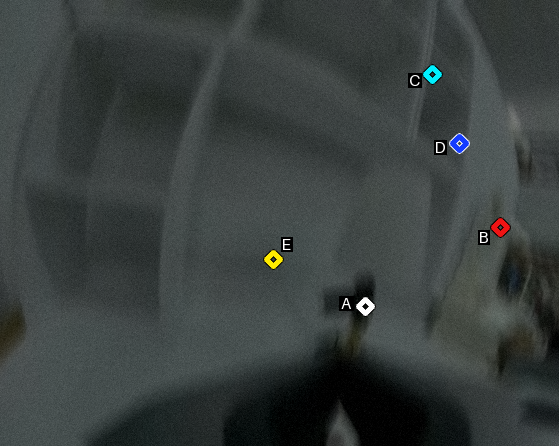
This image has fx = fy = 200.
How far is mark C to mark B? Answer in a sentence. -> My estimate is 166.1 centimeters.
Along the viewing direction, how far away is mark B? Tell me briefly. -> Somewhere near 108.8 centimeters.
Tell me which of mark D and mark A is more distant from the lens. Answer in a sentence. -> Mark D is further away.
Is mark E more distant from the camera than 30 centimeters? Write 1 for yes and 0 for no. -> 1
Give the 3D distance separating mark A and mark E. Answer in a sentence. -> I'd say 34.9 centimeters.
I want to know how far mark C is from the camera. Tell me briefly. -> 44.0 centimeters from the camera.
